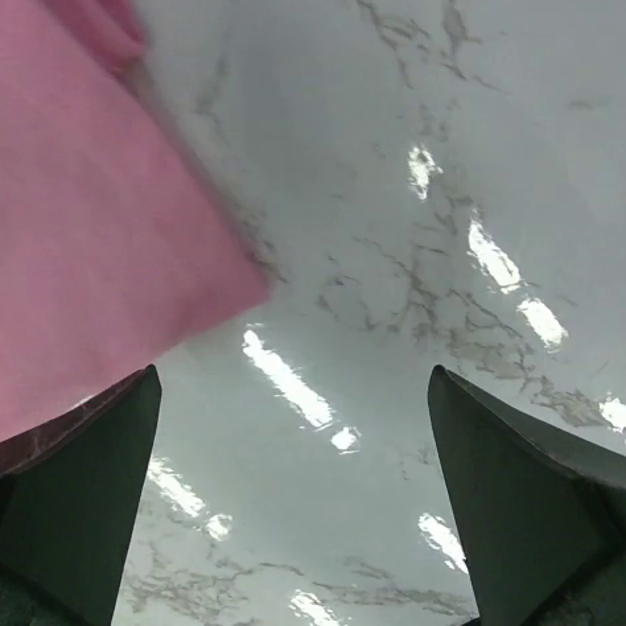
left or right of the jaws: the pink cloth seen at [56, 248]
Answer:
Left
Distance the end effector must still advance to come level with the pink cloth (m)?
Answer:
0.04 metres
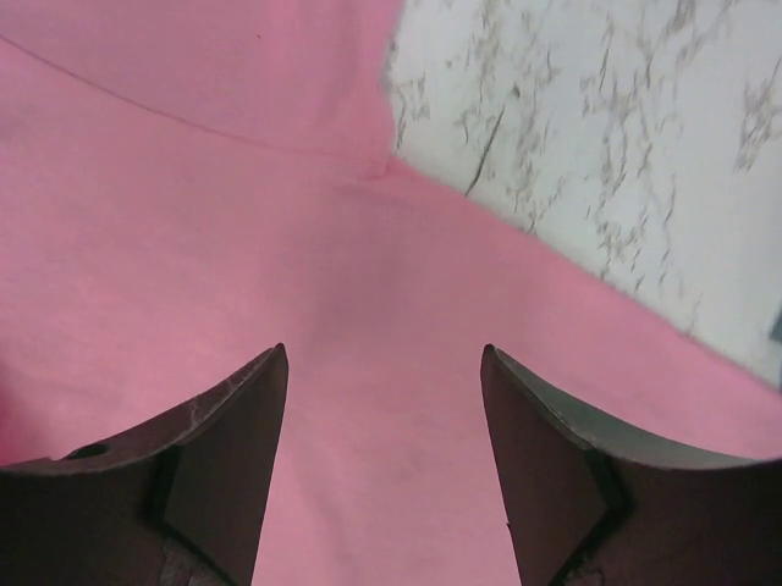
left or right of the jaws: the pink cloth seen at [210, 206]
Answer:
Left
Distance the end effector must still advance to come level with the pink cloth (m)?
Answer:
0.08 metres
